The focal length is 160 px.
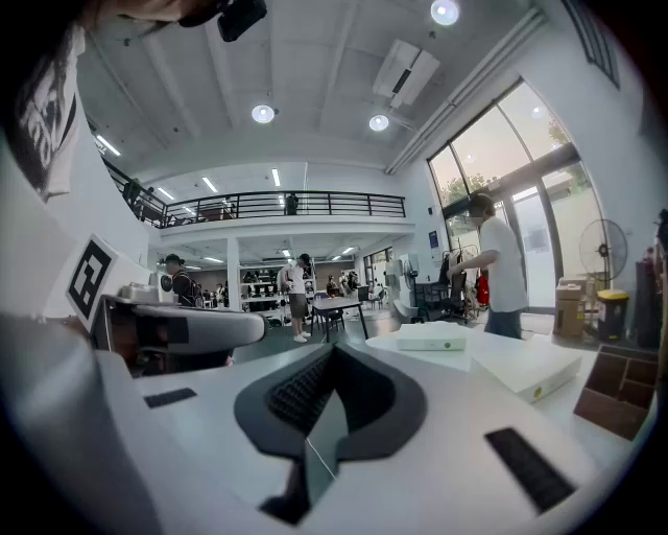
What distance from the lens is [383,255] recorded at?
6.259 metres

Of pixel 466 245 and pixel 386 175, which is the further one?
pixel 386 175

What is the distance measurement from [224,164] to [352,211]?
4.027m

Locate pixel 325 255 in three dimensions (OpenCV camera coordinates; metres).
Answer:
(-0.344, -0.291, 6.238)

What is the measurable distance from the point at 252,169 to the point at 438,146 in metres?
5.886

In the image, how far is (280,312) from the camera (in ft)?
12.974

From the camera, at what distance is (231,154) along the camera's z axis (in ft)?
11.719

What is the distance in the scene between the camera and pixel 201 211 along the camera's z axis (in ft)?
11.368

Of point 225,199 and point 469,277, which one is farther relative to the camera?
point 225,199

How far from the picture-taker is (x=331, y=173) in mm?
4462

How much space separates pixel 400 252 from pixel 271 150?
524.2 centimetres

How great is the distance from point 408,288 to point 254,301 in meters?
4.125

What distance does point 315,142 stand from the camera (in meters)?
4.138

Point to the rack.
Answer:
(623, 392)

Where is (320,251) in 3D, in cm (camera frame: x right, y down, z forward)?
(-50.6, -45.4, 616.5)

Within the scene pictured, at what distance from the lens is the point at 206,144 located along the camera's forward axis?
3.264 metres

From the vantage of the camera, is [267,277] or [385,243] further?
[385,243]

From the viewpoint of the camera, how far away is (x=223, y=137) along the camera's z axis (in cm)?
336.4
